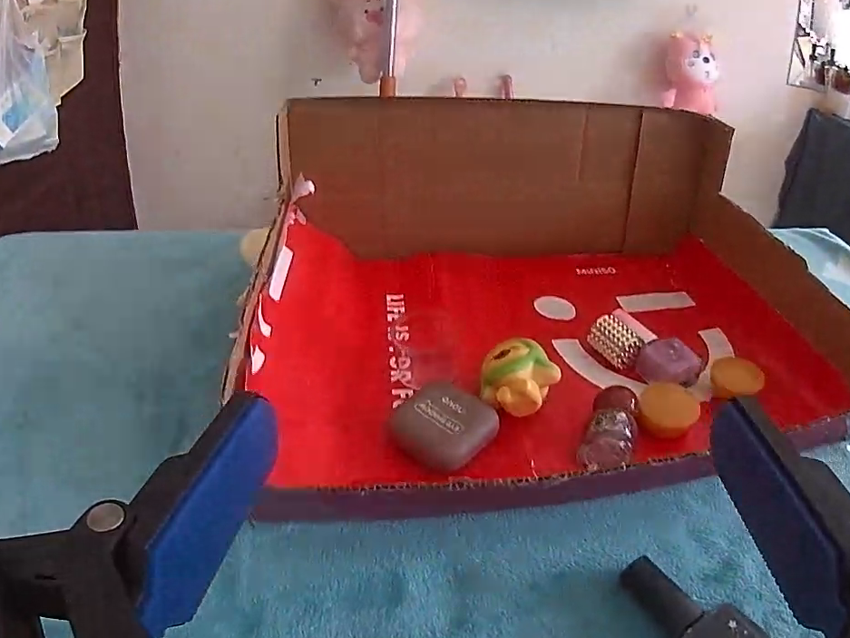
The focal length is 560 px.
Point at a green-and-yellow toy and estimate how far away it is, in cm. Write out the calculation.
Position in the image: (518, 374)
Edge pixels: (487, 356), (545, 396)
Size in the image = √((545 - 487)² + (396 - 356)²) = 70 px
Physical size ≈ 3.9 cm
Depth = focal length × physical size / size in the image = 560 × 3.9 / 70 = 31.2 cm
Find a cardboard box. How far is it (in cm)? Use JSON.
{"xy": [406, 177], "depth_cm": 43.3}
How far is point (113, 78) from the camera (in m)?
1.111
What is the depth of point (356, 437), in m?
0.279
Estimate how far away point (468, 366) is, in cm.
34.3
